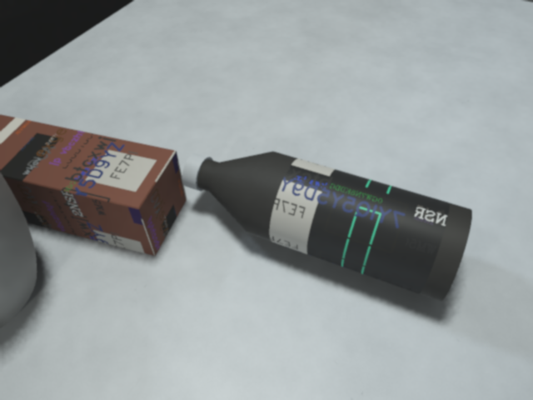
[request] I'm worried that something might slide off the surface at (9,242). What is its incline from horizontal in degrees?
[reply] 87 degrees
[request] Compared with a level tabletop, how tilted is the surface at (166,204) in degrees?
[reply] 90 degrees
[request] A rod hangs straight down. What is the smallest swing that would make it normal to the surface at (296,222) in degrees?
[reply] 62 degrees
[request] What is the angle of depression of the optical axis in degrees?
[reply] 49 degrees
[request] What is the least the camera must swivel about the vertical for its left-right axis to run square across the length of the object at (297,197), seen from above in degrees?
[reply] 65 degrees
